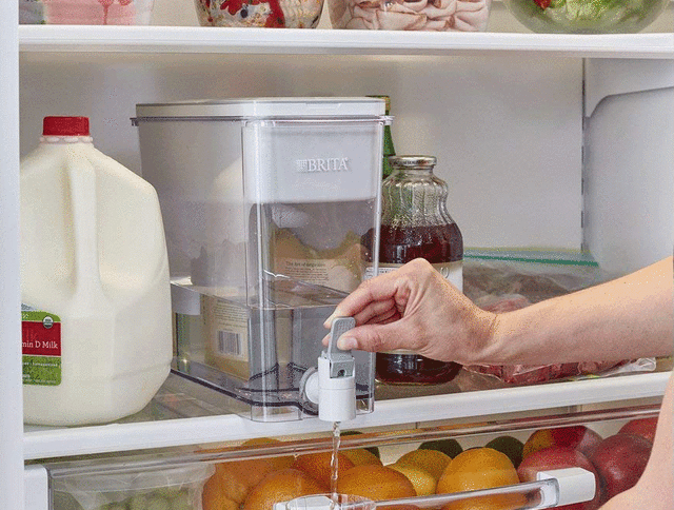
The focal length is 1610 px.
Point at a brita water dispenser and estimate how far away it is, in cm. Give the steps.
Location: (263, 237)
Edge pixels: (263, 420), (266, 98)
Span in pixels = √((266 - 263)² + (420 - 98)²) = 322 px
Real span ≈ 27.2 cm
Depth = focal length · real span / span in pixels = 1610 · 27.2 / 322 = 136.0 cm
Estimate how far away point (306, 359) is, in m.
1.366
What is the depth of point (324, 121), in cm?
134.6
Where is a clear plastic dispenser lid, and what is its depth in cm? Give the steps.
Location: (266, 108)
Edge pixels: (136, 110), (384, 105)
Span in pixels = √((384 - 136)² + (110 - 105)²) = 248 px
Real span ≈ 20.7 cm
Depth = focal length · real span / span in pixels = 1610 · 20.7 / 248 = 134.4 cm
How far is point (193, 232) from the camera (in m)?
1.402
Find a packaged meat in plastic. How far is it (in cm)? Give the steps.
Location: (529, 291)
Edge pixels: (474, 259), (607, 375)
Span in pixels = √((607 - 474)² + (375 - 259)²) = 176 px
Real span ≈ 17.5 cm
Depth = focal length · real span / span in pixels = 1610 · 17.5 / 176 = 160.1 cm
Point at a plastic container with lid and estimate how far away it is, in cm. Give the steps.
Location: (90, 281)
Edge pixels: (79, 117), (100, 420)
Span in pixels = √((100 - 79)² + (420 - 117)²) = 304 px
Real span ≈ 24.8 cm
Depth = focal length · real span / span in pixels = 1610 · 24.8 / 304 = 131.3 cm
